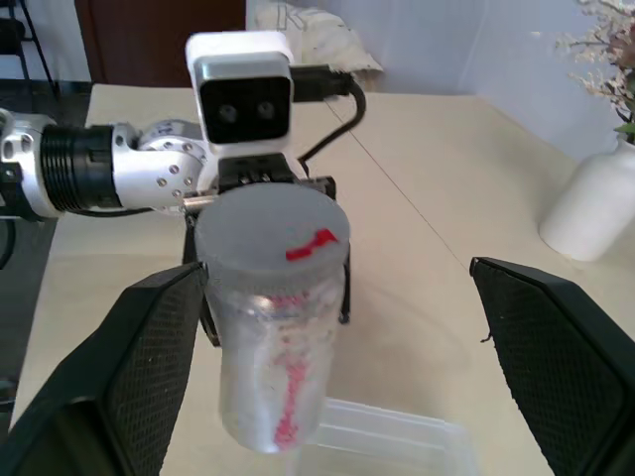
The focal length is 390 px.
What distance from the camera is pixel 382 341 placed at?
31.9 cm

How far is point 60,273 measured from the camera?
31.6cm

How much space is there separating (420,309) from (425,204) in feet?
0.592

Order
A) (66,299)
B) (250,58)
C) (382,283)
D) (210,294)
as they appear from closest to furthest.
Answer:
(210,294) → (250,58) → (66,299) → (382,283)

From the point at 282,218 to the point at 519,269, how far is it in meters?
0.066

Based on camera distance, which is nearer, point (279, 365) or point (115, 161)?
point (279, 365)

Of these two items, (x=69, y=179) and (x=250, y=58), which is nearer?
(x=250, y=58)

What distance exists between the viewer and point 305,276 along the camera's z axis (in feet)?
0.345

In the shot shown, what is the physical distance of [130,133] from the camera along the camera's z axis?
0.794ft

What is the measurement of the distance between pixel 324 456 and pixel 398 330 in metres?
0.124

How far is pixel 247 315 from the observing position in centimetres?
10.9

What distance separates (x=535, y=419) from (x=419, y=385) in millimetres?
231

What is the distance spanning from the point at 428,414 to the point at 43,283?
31.0cm

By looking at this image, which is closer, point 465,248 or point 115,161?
point 115,161

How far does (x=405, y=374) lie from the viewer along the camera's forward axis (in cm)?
29.8

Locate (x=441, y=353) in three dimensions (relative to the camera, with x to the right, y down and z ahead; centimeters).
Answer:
(10.4, 9.7, 31.9)

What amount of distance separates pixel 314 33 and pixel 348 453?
1.223 m

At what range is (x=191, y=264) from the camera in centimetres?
9.9

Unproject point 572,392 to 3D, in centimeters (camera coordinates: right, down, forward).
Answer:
(4.3, 2.6, 6.5)

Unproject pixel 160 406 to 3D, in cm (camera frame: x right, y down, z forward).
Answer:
(-2.8, 3.1, 7.1)

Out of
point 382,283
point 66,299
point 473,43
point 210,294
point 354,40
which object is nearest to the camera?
point 210,294

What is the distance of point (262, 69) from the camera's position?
6.34 inches

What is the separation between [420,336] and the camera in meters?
0.329
